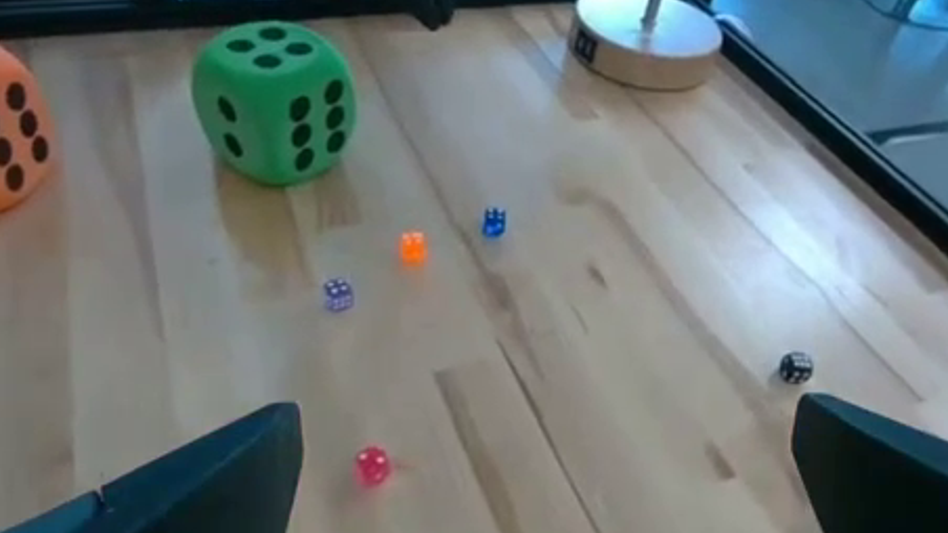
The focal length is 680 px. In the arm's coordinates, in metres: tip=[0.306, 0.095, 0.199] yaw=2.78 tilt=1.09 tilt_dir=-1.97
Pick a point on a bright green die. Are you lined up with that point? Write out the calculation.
Bright green die: pixel (273, 84)
Where the gripper would land if it went straight down: below the picture
Offset right in the picture ≈ -0.141 m
Offset up in the picture ≈ 0.322 m
Picture right, in the arm's axes = (cos(yaw), sin(yaw)) = (cos(2.78), sin(2.78)) = (-0.935, 0.354)
Picture up, in the arm's axes = (-sin(yaw), cos(yaw)) = (-0.354, -0.935)
Move = offset right × picture right + offset up × picture up = -0.141 × (-0.935, 0.354) + 0.322 × (-0.354, -0.935) = (0.018, -0.351) m
Target = tip + move = (0.306, 0.095) + (0.018, -0.351) = (0.324, -0.256) m
Distance to move = √(0.018² + (-0.351)²) = 0.351 m
Lined up (within 0.02 m)? 0.351 ≥ 0.02, so no
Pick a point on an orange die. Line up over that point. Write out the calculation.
Orange die: pixel (412, 240)
Where the gripper would land if it went straight down: below the picture
Offset right in the picture ≈ -0.054 m
Offset up in the picture ≈ 0.265 m
Picture right, in the arm's axes = (cos(yaw), sin(yaw)) = (cos(2.78), sin(2.78)) = (-0.935, 0.354)
Picture up, in the arm's axes = (-sin(yaw), cos(yaw)) = (-0.354, -0.935)
Move = offset right × picture right + offset up × picture up = -0.054 × (-0.935, 0.354) + 0.265 × (-0.354, -0.935) = (-0.043, -0.267) m
Target = tip + move = (0.306, 0.095) + (-0.043, -0.267) = (0.263, -0.172) m
Distance to move = √((-0.043)² + (-0.267)²) = 0.270 m
Lined up before the move (within 0.02 m)? 0.270 ≥ 0.02, so no
